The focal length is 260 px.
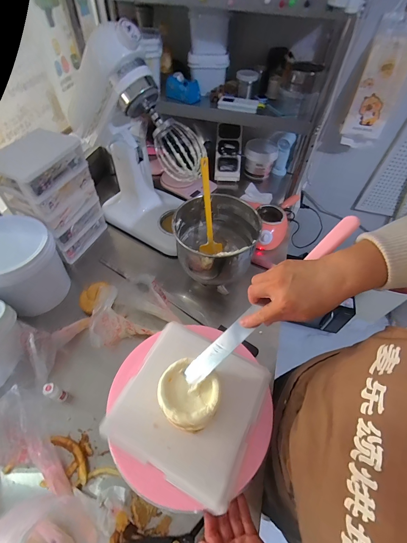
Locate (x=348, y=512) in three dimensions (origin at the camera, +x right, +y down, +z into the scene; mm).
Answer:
(135, 225, 242)

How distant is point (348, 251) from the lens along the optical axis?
33.6 cm

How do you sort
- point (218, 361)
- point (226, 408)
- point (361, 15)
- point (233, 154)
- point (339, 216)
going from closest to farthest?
point (218, 361)
point (226, 408)
point (361, 15)
point (233, 154)
point (339, 216)

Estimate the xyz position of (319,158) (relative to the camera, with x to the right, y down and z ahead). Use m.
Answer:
(0.484, -0.475, 1.084)

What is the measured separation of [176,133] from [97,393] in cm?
69.5

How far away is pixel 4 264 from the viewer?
0.572 metres

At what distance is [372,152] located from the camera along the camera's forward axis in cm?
98.9

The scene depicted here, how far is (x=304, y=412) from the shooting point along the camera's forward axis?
0.349 meters

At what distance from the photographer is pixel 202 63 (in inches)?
30.90

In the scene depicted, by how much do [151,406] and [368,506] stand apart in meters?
0.321

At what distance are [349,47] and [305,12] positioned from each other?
0.216 m

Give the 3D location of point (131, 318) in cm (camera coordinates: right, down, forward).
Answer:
(-19.7, 12.8, 70.8)

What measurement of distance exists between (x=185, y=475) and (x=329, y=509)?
0.713 ft

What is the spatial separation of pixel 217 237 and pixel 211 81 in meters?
0.494

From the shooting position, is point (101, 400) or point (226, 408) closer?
point (226, 408)

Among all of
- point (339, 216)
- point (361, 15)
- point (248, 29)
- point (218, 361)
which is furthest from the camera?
point (339, 216)

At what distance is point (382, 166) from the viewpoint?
3.412ft

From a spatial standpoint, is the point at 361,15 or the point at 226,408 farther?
the point at 361,15

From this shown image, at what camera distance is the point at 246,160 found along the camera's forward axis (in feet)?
3.423

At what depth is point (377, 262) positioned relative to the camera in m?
0.322

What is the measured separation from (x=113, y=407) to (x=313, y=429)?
12.35 inches

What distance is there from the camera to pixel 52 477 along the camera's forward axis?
0.468m
